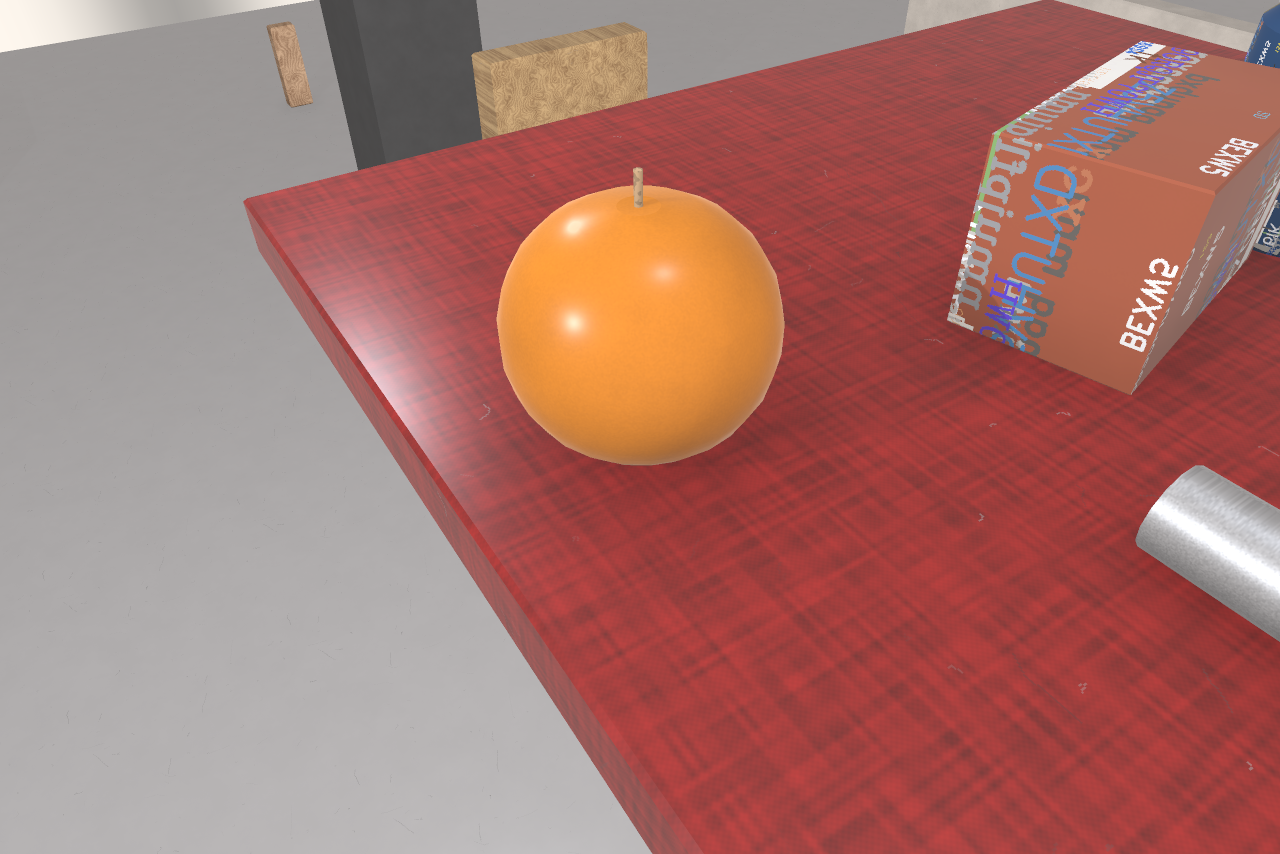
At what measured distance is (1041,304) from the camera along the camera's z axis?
12.02 inches

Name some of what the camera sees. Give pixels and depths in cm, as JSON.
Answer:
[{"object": "box", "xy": [1121, 210], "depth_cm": 27.2}]

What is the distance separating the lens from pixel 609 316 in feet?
0.740

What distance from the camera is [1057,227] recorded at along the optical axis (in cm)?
28.9

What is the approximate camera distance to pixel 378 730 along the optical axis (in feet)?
4.106

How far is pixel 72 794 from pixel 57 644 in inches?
10.93

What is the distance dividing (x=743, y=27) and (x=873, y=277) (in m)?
3.692

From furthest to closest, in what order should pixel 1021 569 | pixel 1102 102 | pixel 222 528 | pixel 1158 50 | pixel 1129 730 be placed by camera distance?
pixel 222 528, pixel 1158 50, pixel 1102 102, pixel 1021 569, pixel 1129 730

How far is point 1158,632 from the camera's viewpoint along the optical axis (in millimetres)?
226

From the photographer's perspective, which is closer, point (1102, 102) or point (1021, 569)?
point (1021, 569)

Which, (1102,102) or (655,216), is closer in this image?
(655,216)

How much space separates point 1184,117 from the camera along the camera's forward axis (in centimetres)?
29.4

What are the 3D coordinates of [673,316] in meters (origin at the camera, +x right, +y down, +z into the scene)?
(0.008, -0.028, 0.226)

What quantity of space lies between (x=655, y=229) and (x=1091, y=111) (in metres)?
0.169

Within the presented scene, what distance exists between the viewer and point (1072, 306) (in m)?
0.298

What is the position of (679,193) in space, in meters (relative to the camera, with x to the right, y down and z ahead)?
(0.011, -0.065, 0.251)

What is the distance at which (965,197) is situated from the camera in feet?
1.355

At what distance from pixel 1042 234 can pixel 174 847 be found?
124.9 cm
